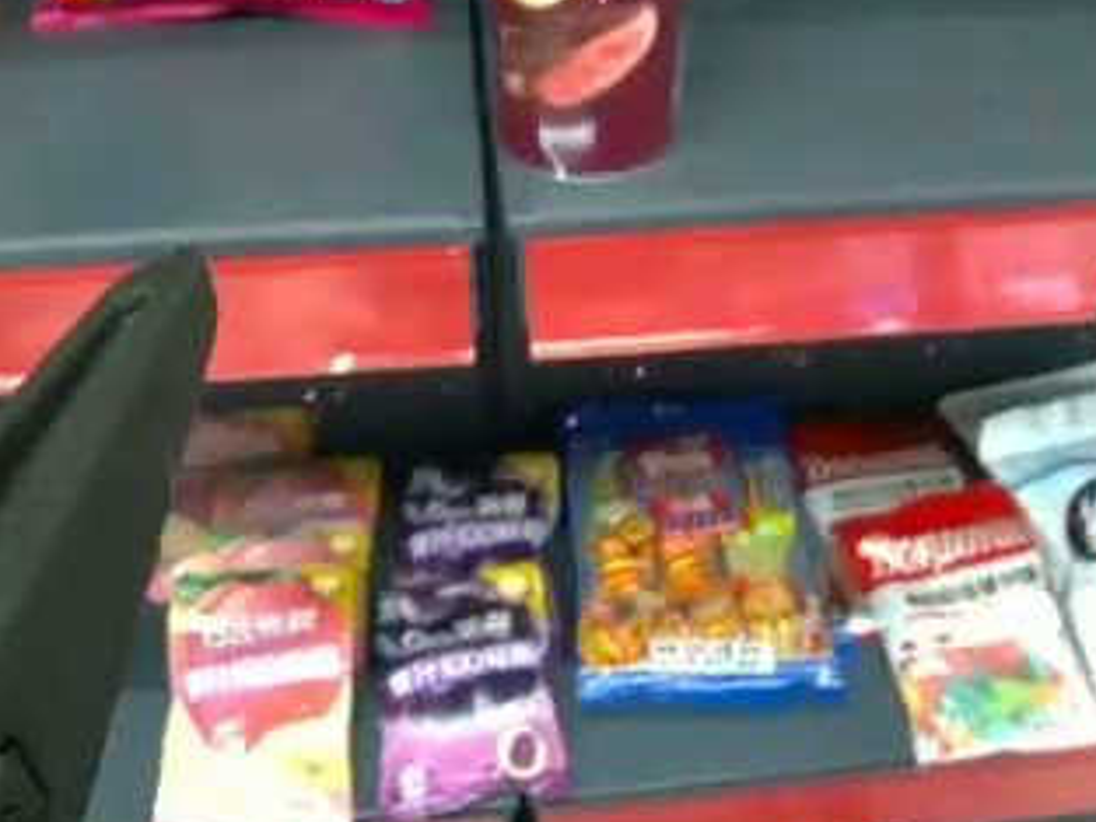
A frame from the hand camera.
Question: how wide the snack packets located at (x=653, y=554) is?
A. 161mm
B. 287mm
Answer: A

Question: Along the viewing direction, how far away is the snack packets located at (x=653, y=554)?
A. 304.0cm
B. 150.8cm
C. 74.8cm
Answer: C

